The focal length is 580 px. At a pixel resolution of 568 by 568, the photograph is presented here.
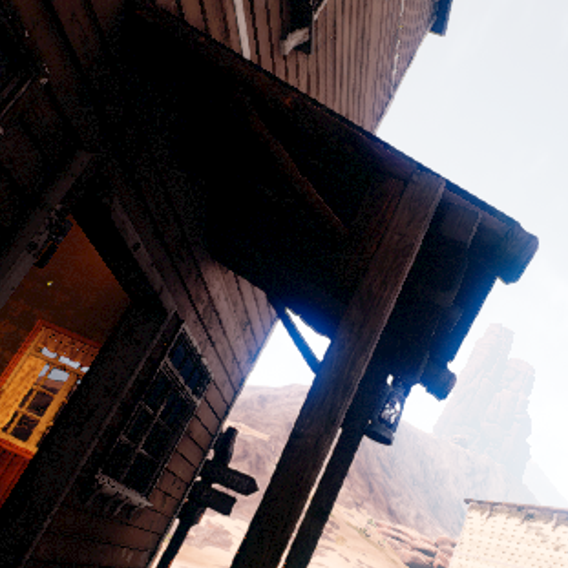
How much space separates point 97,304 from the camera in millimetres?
8375

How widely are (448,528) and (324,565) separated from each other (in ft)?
133

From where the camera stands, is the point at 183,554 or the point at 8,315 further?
the point at 183,554

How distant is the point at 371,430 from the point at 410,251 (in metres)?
1.77

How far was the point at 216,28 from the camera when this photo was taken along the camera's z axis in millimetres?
4217

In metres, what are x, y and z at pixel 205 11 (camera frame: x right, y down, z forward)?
(-0.45, -1.65, 4.02)

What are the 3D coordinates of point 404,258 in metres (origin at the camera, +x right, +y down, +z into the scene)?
(0.53, -0.10, 2.51)

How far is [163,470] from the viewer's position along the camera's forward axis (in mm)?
5973

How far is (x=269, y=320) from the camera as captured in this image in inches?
309

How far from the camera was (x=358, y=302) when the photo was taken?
2428 millimetres

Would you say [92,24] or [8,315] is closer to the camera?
[92,24]

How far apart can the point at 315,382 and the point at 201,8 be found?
274 cm

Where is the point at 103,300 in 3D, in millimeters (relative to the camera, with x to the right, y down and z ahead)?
(-2400, 300, 8393)

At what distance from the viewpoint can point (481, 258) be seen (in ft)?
9.18

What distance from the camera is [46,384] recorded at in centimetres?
6553

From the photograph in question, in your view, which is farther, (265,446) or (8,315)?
(265,446)

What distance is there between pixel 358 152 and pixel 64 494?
10.1 feet

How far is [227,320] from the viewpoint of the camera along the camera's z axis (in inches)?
248

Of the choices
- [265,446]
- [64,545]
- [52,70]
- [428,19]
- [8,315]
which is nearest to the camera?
[52,70]

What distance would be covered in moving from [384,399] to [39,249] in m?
2.29

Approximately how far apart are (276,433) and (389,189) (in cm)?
5664

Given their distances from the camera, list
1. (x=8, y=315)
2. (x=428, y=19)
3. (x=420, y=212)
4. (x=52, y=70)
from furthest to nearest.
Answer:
(x=428, y=19) → (x=8, y=315) → (x=52, y=70) → (x=420, y=212)

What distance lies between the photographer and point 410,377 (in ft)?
13.4
